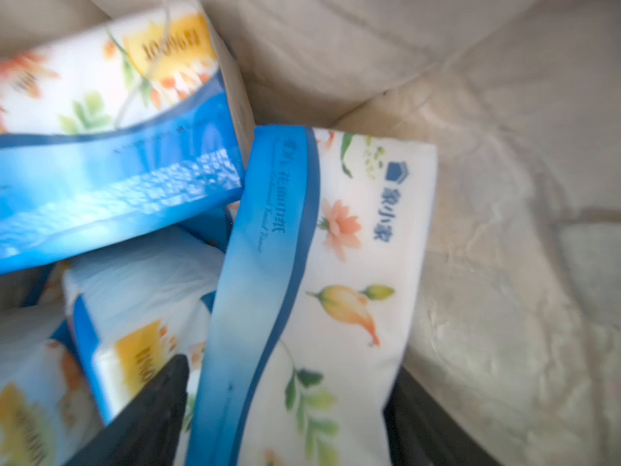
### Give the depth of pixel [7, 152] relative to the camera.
Pixel [7, 152] sits about 7.9 centimeters away.

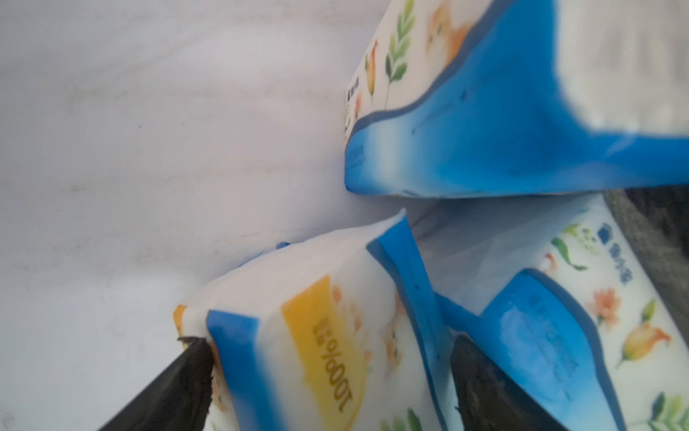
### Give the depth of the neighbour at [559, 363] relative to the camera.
The neighbour at [559, 363] sits about 8.8 centimeters away.

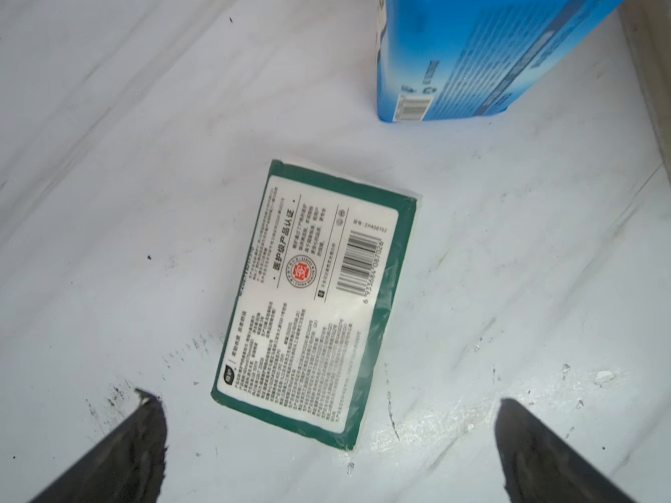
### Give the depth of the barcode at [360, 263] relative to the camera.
The barcode at [360, 263] sits about 18.8 centimeters away.

